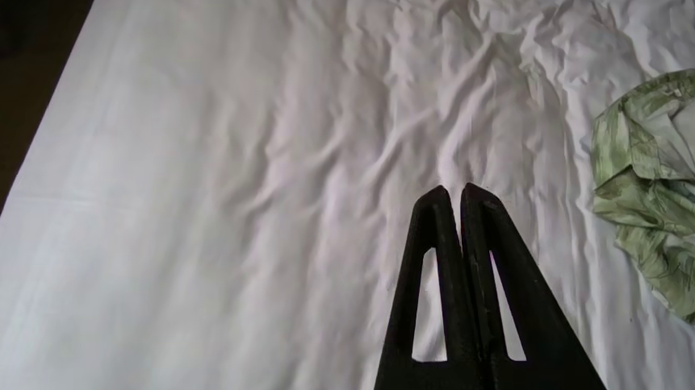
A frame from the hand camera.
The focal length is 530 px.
camera to the surface at (165,313) distance pls
[millimetres] Use a full sentence.
Measured from the camera, the surface at (165,313) is 487 millimeters away.

Estimate how far from the lens the surface at (124,213) is. [millimetres] Use a full sentence.
Looking through the camera, the surface at (124,213) is about 525 millimeters away.

what depth is the surface at (72,188) at
[millimetres] Use a full sentence.
The surface at (72,188) has a depth from the camera of 529 millimeters.

The surface at (385,6) or the surface at (37,86): which one is nearer the camera? Use a full sentence.
Of the two, the surface at (385,6) and the surface at (37,86), the one nearest the camera is the surface at (385,6).

Range to the surface at (670,127) (millimetres)? Use a full sentence.
The surface at (670,127) is at a depth of 599 millimeters.

Quick one: depth of the surface at (53,143) (millimetres)? Use a full sentence.
From the viewpoint of this photo, the surface at (53,143) is 548 millimeters away.

how far is it the surface at (165,313) to the surface at (385,6)
[millimetres] Use a full sentence.
distance from the surface at (165,313) to the surface at (385,6) is roughly 469 millimeters

